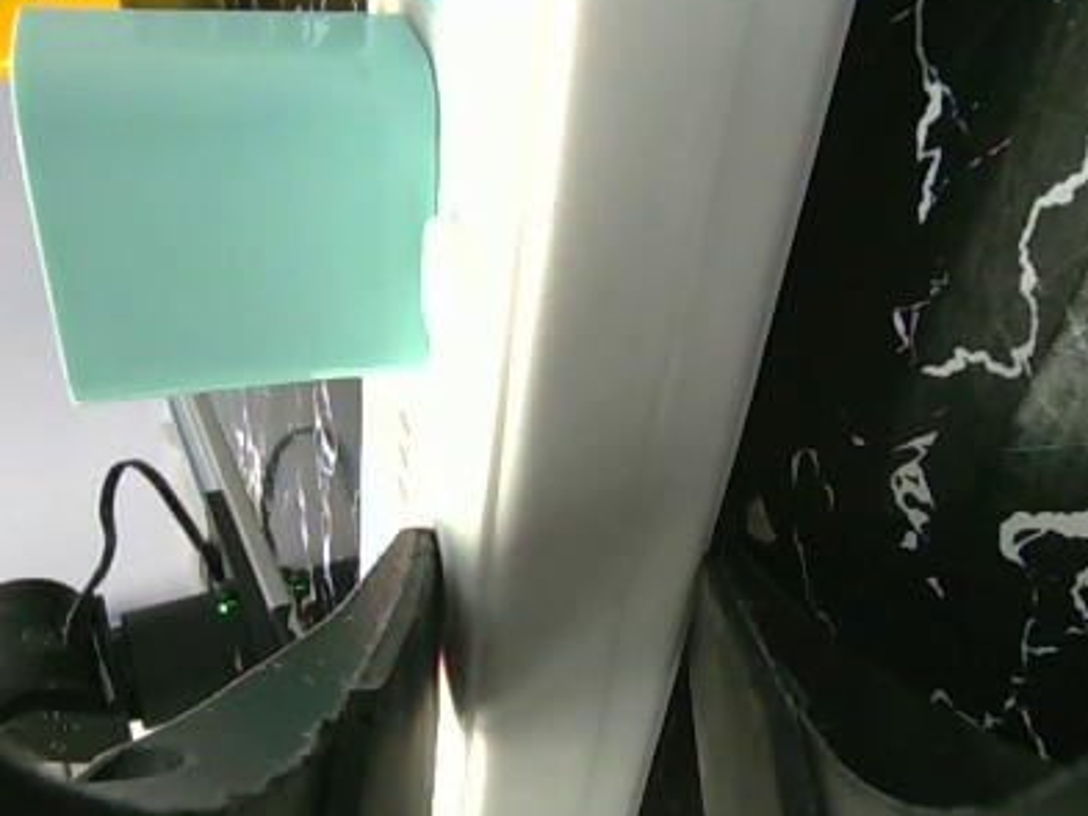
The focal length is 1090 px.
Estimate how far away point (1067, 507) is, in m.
0.10
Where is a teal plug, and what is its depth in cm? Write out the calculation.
Pixel: (231, 195)
Edges: (225, 12), (225, 388)
Apparent span = 388 − 12 = 376 px
Real span ≈ 4.4 cm
Distance = focal length × real span ÷ apparent span = 1090 × 4.4 ÷ 376 = 12.8 cm
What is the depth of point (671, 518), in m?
0.12
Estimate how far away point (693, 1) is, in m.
0.09
